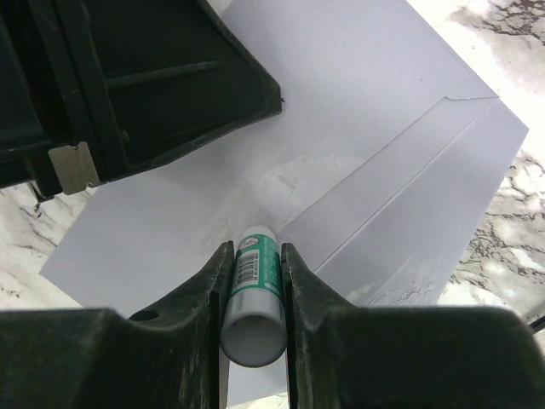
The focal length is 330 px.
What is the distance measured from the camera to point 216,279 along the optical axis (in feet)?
0.328

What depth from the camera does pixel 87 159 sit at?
0.212 ft

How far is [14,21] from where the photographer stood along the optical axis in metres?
0.066

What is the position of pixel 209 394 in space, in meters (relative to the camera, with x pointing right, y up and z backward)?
(-0.013, -0.038, -0.068)

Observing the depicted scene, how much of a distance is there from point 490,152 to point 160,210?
0.158m

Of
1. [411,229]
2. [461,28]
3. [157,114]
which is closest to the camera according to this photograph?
[157,114]

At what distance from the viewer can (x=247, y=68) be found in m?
0.124

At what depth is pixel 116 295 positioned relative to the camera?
0.187 meters

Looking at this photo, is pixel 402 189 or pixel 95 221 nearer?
pixel 402 189

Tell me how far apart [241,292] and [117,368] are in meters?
0.063

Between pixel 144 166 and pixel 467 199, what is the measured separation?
0.140m

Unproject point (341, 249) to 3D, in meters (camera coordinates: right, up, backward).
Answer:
(0.033, -0.021, -0.166)

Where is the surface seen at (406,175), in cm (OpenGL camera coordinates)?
(6.0, 1.4, -15.3)

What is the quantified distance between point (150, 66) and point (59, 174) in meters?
0.048

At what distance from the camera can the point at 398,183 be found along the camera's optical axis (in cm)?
15.5

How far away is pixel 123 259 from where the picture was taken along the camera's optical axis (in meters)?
0.180

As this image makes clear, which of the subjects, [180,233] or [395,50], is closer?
[395,50]

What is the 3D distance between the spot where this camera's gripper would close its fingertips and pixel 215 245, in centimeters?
3.4

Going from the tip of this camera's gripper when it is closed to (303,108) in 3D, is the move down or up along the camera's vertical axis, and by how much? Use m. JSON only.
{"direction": "up", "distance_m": 0.063}

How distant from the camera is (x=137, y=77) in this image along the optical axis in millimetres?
88

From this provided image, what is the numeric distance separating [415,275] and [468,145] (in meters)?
0.067

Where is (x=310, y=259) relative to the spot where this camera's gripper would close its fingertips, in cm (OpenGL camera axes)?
(2.4, -0.7, -2.0)

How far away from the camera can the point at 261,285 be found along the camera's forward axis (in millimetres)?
100

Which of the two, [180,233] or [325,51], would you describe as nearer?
[325,51]

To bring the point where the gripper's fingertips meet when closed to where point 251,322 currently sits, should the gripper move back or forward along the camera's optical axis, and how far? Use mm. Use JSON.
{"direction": "back", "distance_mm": 62}

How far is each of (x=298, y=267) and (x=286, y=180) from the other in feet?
0.190

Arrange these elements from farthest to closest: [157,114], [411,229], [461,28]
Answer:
[411,229] → [461,28] → [157,114]
